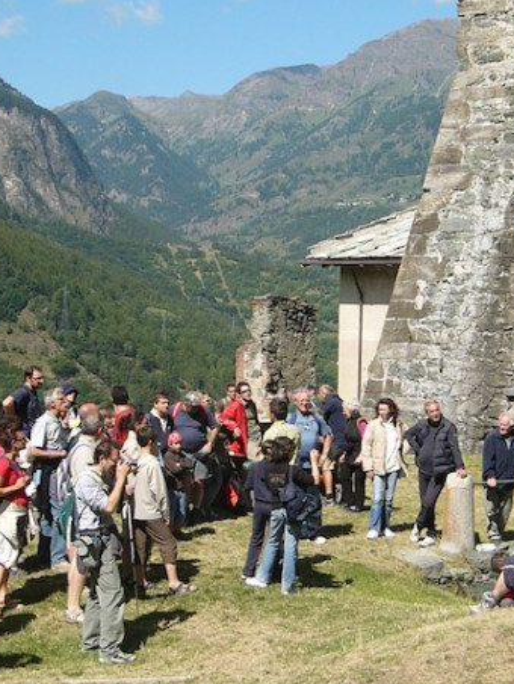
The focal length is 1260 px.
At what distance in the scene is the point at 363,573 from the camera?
1318cm

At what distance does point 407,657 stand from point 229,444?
599 cm

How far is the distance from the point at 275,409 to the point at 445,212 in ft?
21.5

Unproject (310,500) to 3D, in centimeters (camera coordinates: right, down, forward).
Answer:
(52, 152, 1212)

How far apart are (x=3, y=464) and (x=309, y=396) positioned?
15.8 feet

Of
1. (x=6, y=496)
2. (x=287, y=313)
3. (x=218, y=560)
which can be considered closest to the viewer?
(x=6, y=496)

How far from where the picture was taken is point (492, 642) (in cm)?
926

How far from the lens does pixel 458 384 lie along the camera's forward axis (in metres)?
18.2

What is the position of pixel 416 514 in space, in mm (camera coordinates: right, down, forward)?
(2031, 2192, 16032)

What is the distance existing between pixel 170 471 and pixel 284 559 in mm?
2000

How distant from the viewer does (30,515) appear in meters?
12.8

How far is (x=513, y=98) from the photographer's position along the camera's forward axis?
60.0 ft

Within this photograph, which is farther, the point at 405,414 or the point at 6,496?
the point at 405,414

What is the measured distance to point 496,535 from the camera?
45.9 feet

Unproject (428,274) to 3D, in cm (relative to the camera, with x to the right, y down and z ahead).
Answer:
(255, -101, 1862)

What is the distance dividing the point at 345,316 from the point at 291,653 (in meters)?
13.9

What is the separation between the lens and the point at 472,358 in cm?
1818

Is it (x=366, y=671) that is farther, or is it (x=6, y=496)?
(x=6, y=496)

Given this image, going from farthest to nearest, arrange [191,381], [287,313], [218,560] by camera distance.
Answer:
[191,381] → [287,313] → [218,560]

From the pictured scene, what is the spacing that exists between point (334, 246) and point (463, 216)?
19.1ft

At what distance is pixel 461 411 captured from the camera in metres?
18.2

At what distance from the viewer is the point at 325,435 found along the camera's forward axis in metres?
15.6

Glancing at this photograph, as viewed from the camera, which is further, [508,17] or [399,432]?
[508,17]
